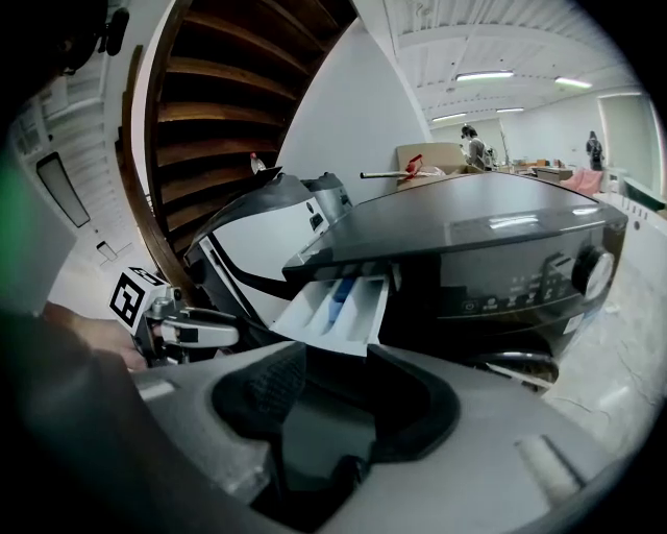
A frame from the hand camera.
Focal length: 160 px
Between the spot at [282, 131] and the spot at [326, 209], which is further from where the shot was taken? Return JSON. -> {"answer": "spot at [282, 131]"}
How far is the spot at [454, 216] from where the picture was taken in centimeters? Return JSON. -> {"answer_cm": 19.1}
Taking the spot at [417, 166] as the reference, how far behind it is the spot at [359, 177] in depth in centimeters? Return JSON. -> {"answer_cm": 70.7}
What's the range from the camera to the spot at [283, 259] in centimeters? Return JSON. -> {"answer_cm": 52.4}
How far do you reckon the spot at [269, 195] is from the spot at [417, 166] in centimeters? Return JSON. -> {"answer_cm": 81.5}
